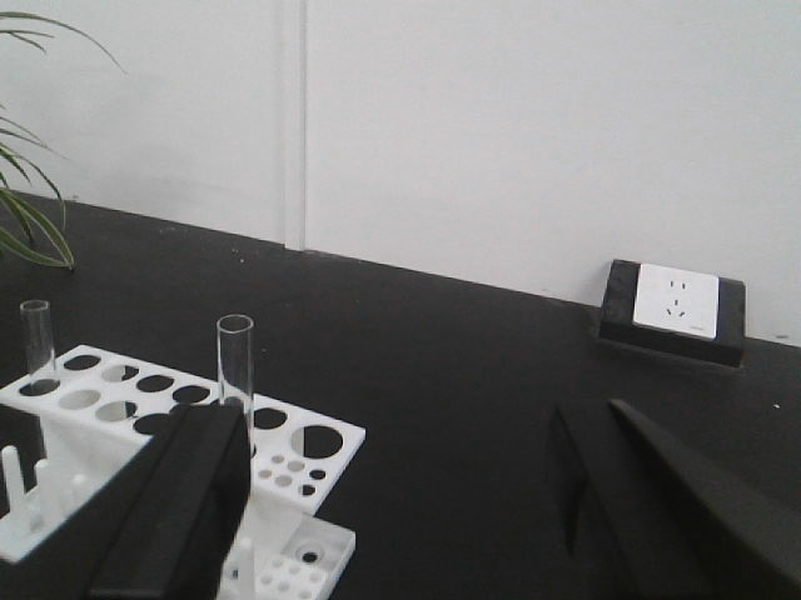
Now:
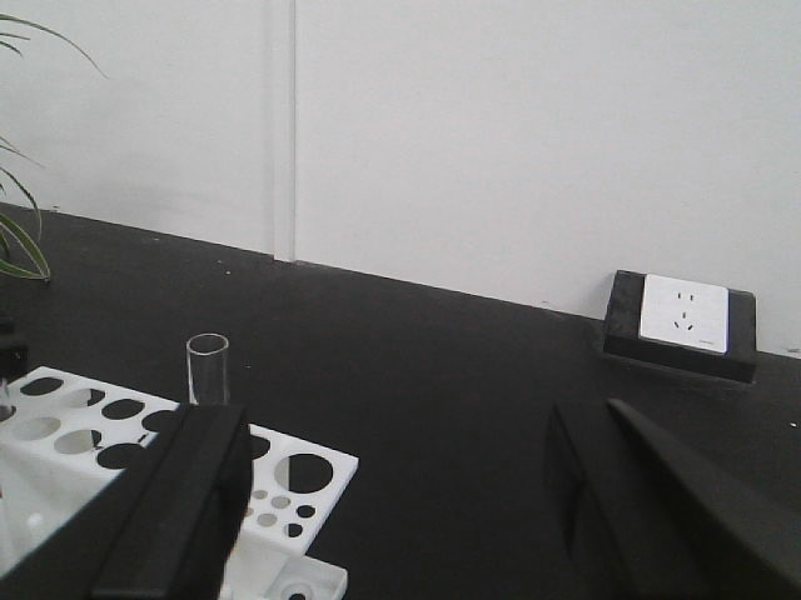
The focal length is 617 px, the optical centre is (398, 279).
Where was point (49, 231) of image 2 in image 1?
[71, 220]
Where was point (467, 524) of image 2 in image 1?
[465, 492]
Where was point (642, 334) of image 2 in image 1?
[636, 320]
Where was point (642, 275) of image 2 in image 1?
[637, 264]
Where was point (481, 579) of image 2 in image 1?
[476, 539]
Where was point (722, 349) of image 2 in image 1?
[712, 335]
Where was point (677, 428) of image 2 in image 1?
[665, 408]
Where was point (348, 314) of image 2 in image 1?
[357, 300]
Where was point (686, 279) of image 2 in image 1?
[679, 268]
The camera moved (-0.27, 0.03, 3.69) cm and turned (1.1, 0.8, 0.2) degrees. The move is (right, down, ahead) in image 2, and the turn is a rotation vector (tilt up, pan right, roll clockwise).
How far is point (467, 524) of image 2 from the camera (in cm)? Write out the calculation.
In image 1: (465, 492)
Lens distortion: small
Without the rotation = (465, 492) rotated by (-1.1, -0.8, -0.2) degrees = (457, 505)
Disparity in y = 505 - 524 = -19 px
Pixels from centre = 505 - 279 = 226 px
Depth = (focal length * move down - pixels from centre * move ahead) / disparity = (617 * 0.03 - 226 * 3.69) / (-19) = (18.51 - 833.94) / (-19) = -815.43 / (-19) = 42.9 cm
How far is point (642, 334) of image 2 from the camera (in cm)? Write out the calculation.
In image 1: (636, 320)
Lens distortion: small
Without the rotation = (636, 320) rotated by (-1.1, -0.8, -0.2) degrees = (627, 331)
Disparity in x = 627 - 642 = -15 px
Pixels from centre = 627 - 398 = 229 px
Depth = (focal length * move right - pixels from centre * move ahead) / disparity = (617 * (-0.27) - 229 * 3.69) / (-15) = (-166.59 - 845.01) / (-15) = -1011.6 / (-15) = 67.4 cm
